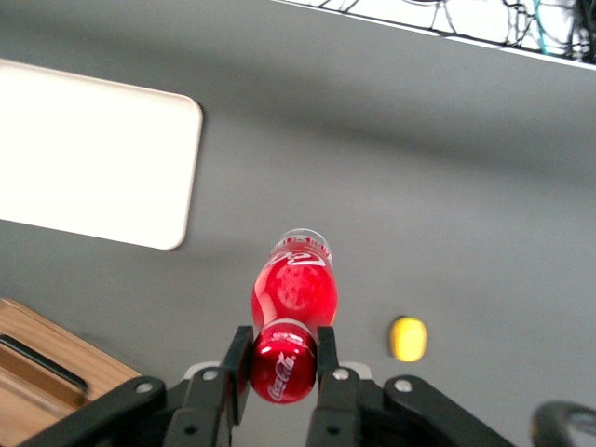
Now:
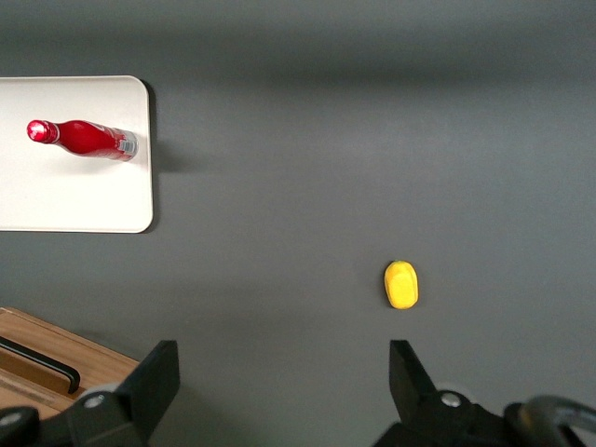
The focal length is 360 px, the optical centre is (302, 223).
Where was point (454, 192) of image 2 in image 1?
[469, 262]
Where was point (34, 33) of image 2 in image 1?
[95, 33]
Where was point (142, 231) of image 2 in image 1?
[168, 249]
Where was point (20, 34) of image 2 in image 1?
[79, 30]
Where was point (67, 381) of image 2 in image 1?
[73, 389]
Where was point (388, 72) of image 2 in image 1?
[432, 144]
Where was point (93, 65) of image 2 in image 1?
[149, 76]
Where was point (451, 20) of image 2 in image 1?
[495, 109]
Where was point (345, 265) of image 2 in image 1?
[359, 312]
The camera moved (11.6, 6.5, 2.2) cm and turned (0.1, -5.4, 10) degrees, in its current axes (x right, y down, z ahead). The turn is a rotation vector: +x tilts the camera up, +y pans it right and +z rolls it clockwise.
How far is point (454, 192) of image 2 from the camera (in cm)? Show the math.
Match in image 1: (469, 262)
Lens distortion: small
With the camera's turn undone = (469, 262) rotated by (-0.1, 5.4, -10) degrees = (517, 230)
Shift in x = 517 - 454 = 63 px
Pixels from centre = 517 - 302 = 215 px
Depth = (focal length * move right - pixels from centre * move ahead) / shift = (360 * 11.6 - 215 * 2.2) / 63 = (4176 - 473) / 63 = 3703 / 63 = 58.8 cm
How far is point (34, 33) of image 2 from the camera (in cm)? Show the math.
Match in image 1: (95, 33)
Lens distortion: small
With the camera's turn undone = (95, 33) rotated by (-0.1, 5.4, -10) degrees = (110, 77)
Shift in x = 110 - 34 = 76 px
Pixels from centre = 110 - 302 = -192 px
Depth = (focal length * move right - pixels from centre * move ahead) / shift = (360 * 11.6 - (-192) * 2.2) / 76 = (4176 - (-422.4)) / 76 = 4598.4 / 76 = 60.5 cm
